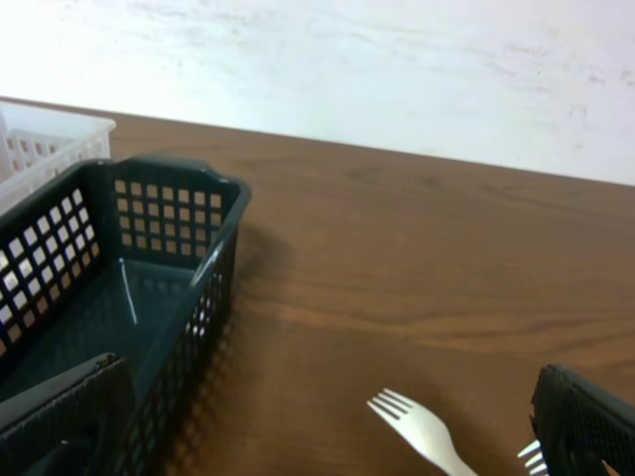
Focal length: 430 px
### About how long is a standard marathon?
A standard marathon is about 42.2 kilometres, or 26.2 miles, long.

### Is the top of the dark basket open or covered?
Open, with no lid

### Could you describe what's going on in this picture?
A dark green basket with a grid of holes sits on the left of a brown wood-look surface, with part of a white basket behind it. White forks lie near the bottom right, and the black tips of a gripper reach in from the lower corners. A pale, whitish background runs along the top.

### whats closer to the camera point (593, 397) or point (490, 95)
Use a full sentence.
Of point (593, 397) and point (490, 95), the camera is closer to point (593, 397).

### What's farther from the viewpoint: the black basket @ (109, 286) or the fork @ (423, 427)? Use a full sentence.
Depth comparison of the black basket @ (109, 286) and the fork @ (423, 427): the farther is the black basket.

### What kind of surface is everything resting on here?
Everything is resting on a brown surface with a wood-grain look.

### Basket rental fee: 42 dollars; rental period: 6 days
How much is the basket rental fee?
42 dollars

